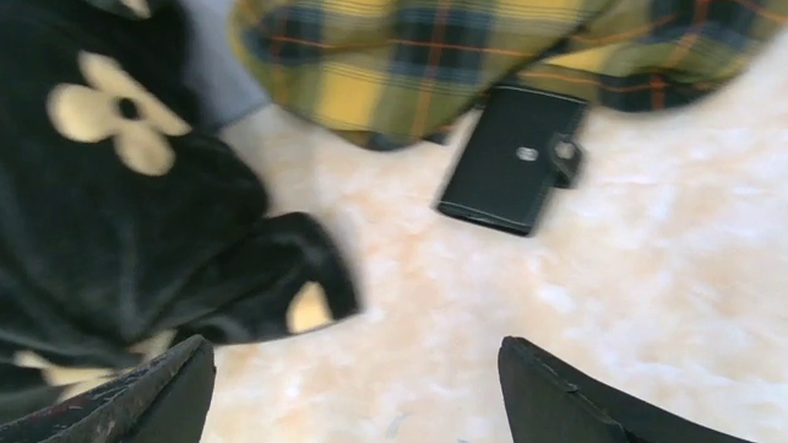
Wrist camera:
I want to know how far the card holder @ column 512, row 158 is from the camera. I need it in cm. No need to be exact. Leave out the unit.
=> 36
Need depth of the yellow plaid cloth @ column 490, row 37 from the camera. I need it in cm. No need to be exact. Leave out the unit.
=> 38
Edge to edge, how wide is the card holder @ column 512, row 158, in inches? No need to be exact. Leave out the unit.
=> 3
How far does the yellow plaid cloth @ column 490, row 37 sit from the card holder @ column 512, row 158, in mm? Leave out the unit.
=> 90
